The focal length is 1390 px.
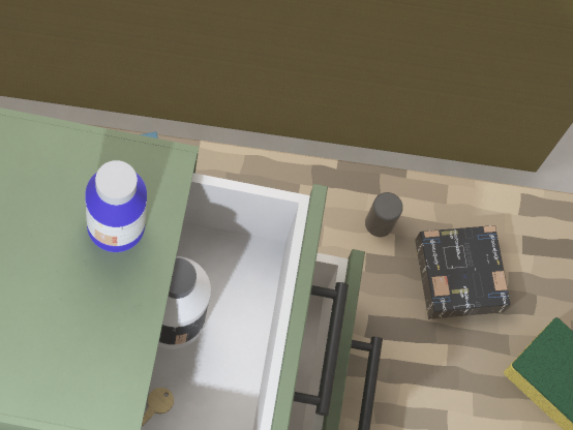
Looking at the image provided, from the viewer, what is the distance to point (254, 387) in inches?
47.12

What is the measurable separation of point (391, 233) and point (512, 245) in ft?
0.411

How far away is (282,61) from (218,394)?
82.9 centimetres

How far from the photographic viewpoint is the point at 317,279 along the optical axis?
1.328 metres

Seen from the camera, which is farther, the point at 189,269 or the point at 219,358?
the point at 219,358

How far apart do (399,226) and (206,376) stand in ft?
1.035

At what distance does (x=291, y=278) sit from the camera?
1132 millimetres

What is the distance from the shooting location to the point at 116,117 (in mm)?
2143

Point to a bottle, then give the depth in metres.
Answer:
(116, 207), 1.019 metres

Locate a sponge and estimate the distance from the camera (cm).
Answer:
[568, 377], 134.2 cm

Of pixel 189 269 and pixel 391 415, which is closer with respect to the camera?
pixel 189 269

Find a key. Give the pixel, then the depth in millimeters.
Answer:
(158, 403), 1179 millimeters

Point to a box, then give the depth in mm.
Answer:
(461, 272), 1378 mm

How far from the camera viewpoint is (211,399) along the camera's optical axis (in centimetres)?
118.9

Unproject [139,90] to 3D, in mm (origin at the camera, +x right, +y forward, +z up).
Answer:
(-220, 2065, 186)

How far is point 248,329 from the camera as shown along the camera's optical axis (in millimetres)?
1214

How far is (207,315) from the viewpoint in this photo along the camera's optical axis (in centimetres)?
121.4

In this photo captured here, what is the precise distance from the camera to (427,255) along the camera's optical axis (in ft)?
4.529

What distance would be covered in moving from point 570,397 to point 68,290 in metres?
0.524

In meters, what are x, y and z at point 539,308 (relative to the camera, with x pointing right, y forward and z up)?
(0.254, 1.404, -0.094)
